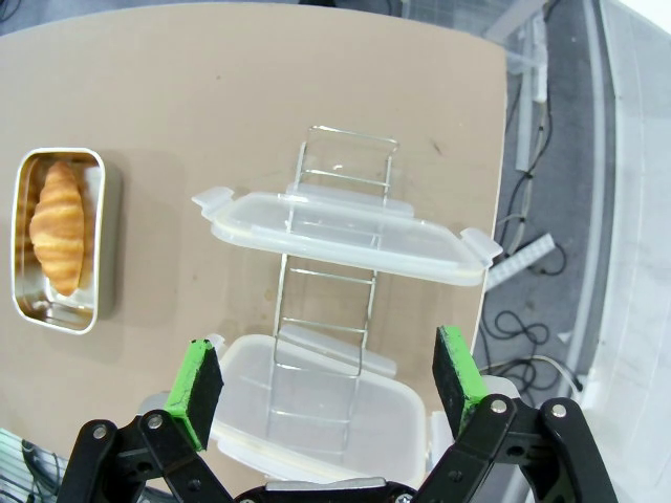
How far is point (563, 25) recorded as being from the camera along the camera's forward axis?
1214 mm

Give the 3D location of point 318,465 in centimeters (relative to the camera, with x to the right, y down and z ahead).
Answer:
(-1.2, 14.1, 23.5)

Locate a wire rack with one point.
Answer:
[326, 304]

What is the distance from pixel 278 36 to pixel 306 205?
0.185 metres

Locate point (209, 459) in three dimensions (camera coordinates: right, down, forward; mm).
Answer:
(-150, 238, 394)

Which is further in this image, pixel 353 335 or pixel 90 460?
pixel 353 335

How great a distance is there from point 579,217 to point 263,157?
1408mm

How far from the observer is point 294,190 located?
1.195 ft

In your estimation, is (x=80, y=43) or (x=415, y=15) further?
(x=415, y=15)

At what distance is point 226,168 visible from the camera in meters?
0.362

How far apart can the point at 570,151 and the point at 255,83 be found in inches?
54.86

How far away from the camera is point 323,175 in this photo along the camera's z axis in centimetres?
36.6

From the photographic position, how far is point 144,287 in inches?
14.65

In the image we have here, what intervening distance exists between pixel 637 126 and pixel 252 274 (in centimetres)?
153.9

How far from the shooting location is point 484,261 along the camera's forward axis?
0.826 ft

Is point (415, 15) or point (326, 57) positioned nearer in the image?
point (326, 57)

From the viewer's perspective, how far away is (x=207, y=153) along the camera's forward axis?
14.18 inches

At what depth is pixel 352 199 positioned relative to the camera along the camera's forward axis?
0.368 metres
